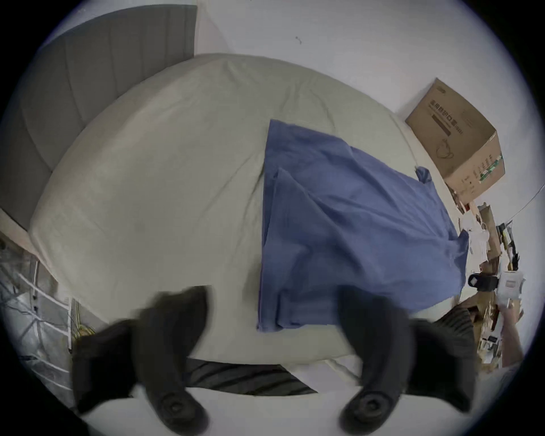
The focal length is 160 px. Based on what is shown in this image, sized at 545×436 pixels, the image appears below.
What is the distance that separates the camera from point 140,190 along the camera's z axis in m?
0.159

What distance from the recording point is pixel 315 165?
9.49 inches

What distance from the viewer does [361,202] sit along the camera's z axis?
0.231m

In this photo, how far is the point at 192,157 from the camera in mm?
198

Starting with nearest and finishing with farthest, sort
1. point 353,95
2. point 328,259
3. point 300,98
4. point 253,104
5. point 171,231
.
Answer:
point 171,231
point 328,259
point 253,104
point 300,98
point 353,95

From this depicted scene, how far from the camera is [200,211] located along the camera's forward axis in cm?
16.8

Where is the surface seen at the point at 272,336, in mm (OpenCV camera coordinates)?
(0, 114, 129)

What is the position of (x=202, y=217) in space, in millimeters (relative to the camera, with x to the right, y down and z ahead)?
(-77, -1, 165)

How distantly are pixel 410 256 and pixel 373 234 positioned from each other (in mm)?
88

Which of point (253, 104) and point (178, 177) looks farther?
point (253, 104)

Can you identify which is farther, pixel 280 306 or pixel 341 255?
pixel 341 255

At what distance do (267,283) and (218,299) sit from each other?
5.1cm

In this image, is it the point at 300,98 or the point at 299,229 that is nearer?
the point at 299,229

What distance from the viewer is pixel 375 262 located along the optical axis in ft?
0.571

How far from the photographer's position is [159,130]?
209 millimetres

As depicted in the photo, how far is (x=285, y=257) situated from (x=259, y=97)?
0.365m

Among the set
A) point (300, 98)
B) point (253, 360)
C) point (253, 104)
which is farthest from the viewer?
point (300, 98)

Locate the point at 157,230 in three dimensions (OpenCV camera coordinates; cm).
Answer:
(-12.4, 1.3, 14.6)

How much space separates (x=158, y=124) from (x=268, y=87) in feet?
1.046

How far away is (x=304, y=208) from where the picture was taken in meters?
0.194

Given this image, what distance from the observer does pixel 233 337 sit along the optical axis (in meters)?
0.122

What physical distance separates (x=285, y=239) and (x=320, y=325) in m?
0.103

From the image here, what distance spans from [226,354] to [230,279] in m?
0.077
